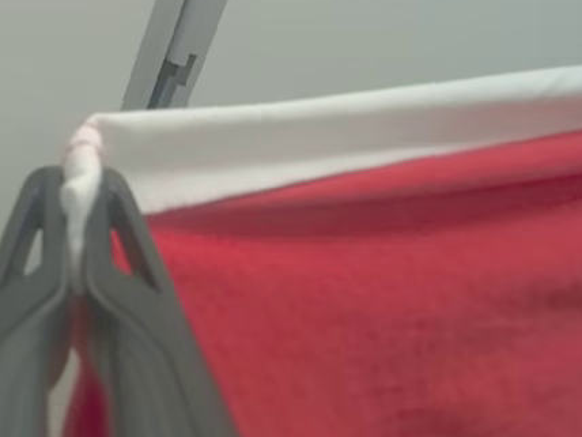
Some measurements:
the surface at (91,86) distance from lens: 23.5 in
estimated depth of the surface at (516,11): 31.0 in
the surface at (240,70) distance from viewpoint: 26.5 in
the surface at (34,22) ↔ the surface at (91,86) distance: 3.3 in
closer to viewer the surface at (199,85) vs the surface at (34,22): The surface at (34,22)
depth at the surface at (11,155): 23.3 in
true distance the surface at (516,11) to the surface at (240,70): 12.4 in
